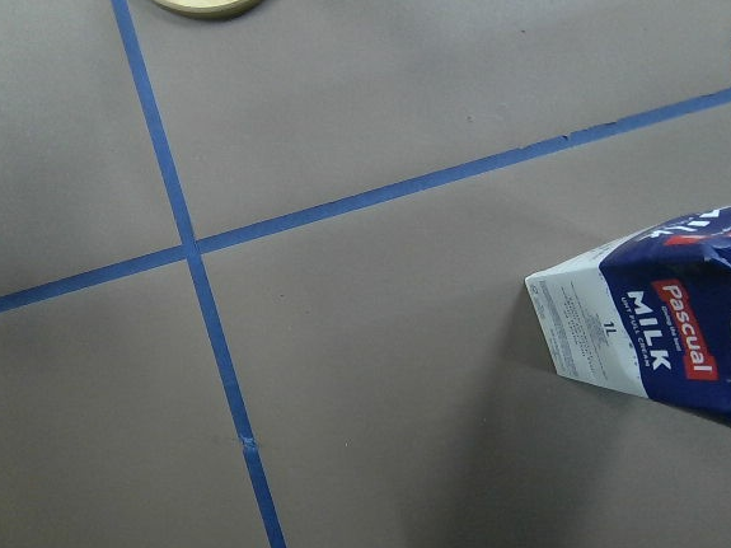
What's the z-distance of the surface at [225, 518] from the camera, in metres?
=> 0.381
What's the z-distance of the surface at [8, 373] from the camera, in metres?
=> 0.379
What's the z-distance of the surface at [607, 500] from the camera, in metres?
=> 0.395
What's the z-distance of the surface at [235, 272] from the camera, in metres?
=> 0.390
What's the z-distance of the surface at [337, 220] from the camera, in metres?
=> 0.396
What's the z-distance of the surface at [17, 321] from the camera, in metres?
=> 0.381
